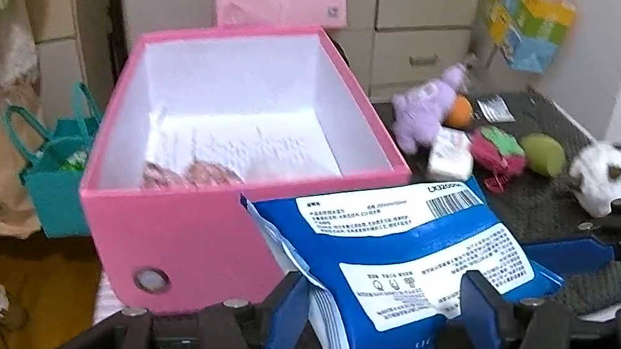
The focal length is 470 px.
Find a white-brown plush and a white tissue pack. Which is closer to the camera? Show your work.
White-brown plush: pixel (603, 171), depth ≈ 42.7 cm
White tissue pack: pixel (449, 152), depth ≈ 48.7 cm
Comparison: 42.7 < 48.7
Closer: white-brown plush
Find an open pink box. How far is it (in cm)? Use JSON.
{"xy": [187, 249], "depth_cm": 27.4}
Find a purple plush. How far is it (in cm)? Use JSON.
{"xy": [423, 107], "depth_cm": 51.8}
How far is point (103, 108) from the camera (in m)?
1.298
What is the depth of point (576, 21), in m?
1.014
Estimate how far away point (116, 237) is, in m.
0.255
